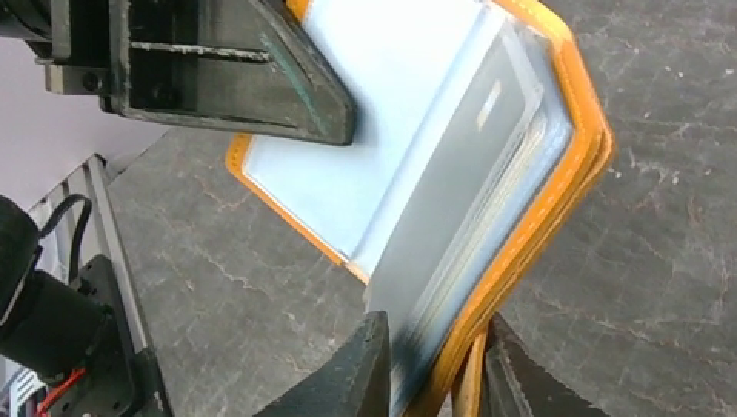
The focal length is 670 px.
- At what distance from the camera does point (714, 246) appear?
- 28.7 cm
- How much distance separates the camera from point (528, 193)?
- 11.0 cm
- If you stretched a string from point (528, 193) straight to point (420, 3), how long would it be?
- 9.1 cm
- Quick one: point (173, 414) nearer the lens than point (493, 368)?
- no
- Quick one: depth of point (203, 319)?
- 47.0 cm
- From the camera, how far is point (420, 3)?
- 18.3 cm
